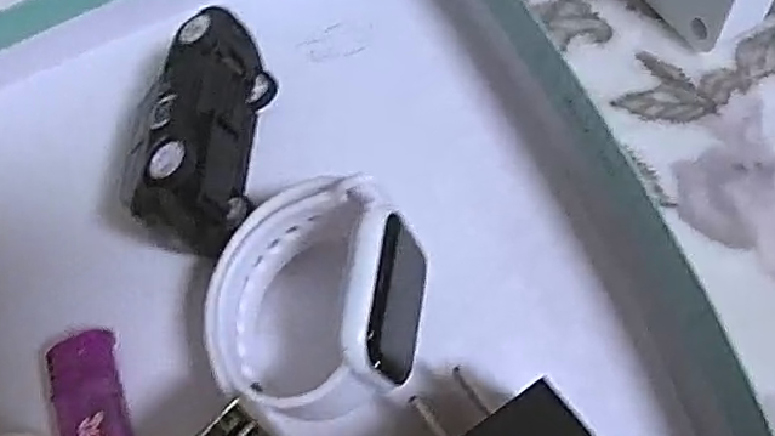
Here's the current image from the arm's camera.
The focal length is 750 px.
How wide is the black toy car, for grasping purposes in inches?
=> 1.3
